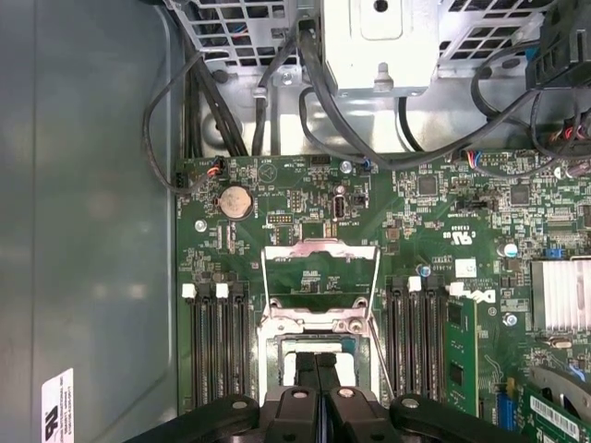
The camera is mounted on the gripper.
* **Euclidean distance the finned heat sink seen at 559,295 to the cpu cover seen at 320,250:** 0.145 m.
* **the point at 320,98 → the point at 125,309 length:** 0.138 m.
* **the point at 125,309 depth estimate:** 0.176 m.
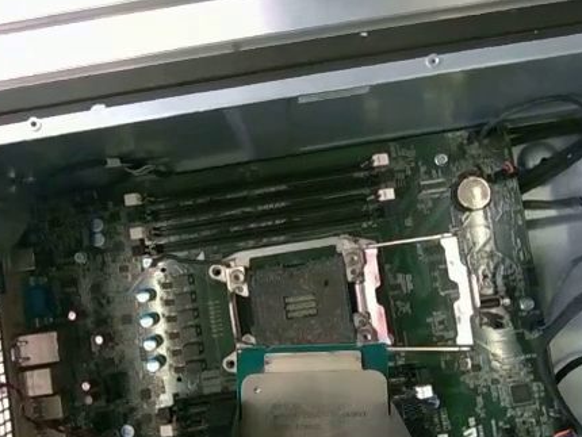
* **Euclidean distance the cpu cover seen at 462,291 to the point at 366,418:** 0.188 m.
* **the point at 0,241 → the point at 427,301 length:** 0.238 m.
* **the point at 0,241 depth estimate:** 0.267 m.
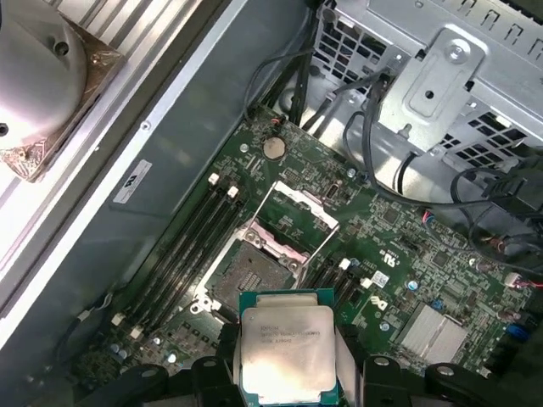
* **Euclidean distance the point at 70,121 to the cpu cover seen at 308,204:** 0.247 m.
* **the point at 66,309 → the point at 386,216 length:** 0.266 m.
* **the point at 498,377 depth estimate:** 0.280 m.
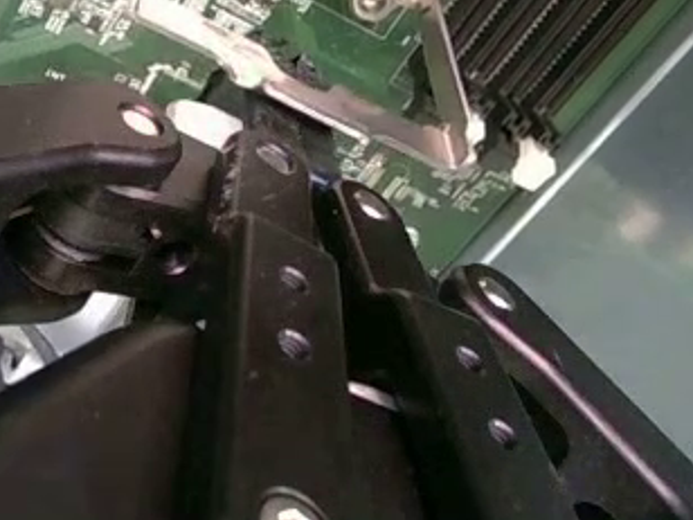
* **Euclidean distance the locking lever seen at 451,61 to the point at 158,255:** 0.097 m.
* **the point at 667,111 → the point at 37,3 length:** 0.141 m.
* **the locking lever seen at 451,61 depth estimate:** 0.188 m.
